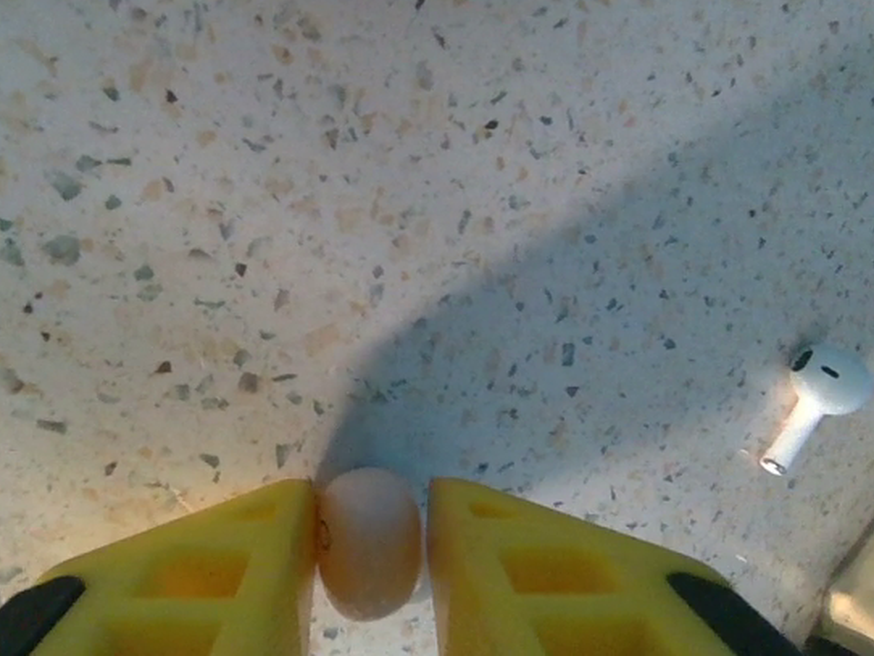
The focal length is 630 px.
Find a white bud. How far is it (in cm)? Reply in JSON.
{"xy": [815, 395], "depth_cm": 14.5}
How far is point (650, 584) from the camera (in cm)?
6.1
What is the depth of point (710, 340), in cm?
13.2
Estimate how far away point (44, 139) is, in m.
0.067
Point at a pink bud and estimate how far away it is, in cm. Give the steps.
Location: (366, 552)
Opposite edges: (362, 467), (377, 620)
Span in pixels = √((377 − 362)² + (620 − 467)²) = 154 px
Actual span ≈ 2.1 cm
Depth = focal length × actual span / span in pixels = 630 × 2.1 / 154 = 8.6 cm
